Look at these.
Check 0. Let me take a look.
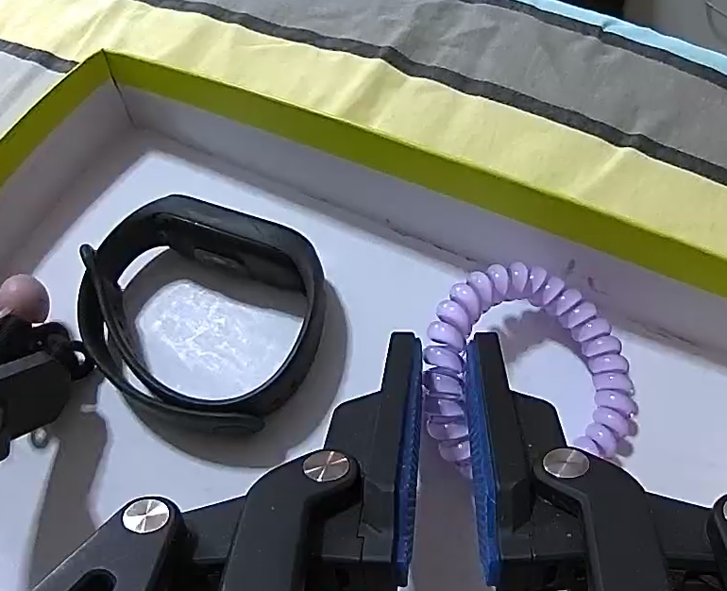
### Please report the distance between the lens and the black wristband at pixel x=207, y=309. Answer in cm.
About 15.0 centimetres.

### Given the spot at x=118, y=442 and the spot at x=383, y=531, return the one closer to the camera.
The spot at x=383, y=531.

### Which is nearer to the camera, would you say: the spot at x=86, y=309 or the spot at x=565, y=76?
The spot at x=86, y=309.

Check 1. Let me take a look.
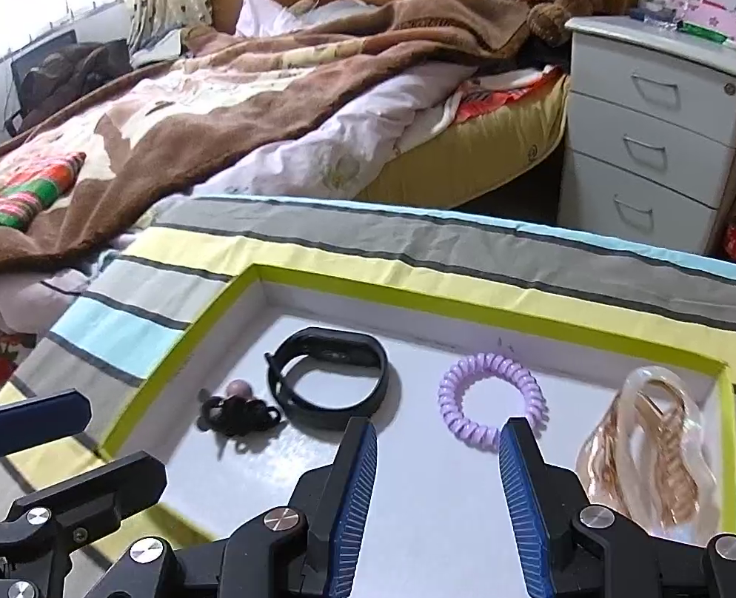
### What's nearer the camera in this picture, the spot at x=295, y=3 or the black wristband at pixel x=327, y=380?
The black wristband at pixel x=327, y=380.

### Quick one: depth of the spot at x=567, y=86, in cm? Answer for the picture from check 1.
About 87.1 centimetres.

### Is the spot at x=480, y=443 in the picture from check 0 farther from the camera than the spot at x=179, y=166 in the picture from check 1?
No.

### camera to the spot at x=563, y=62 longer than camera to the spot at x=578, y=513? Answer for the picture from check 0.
Yes.

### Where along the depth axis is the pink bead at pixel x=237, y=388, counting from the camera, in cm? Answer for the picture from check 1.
About 22.6 centimetres.

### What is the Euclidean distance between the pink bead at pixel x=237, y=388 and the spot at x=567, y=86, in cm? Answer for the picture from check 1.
About 97.2 centimetres.

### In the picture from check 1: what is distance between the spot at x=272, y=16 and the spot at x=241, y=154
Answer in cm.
About 141.6 centimetres.

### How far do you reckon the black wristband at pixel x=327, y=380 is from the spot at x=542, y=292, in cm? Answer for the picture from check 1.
About 14.2 centimetres.

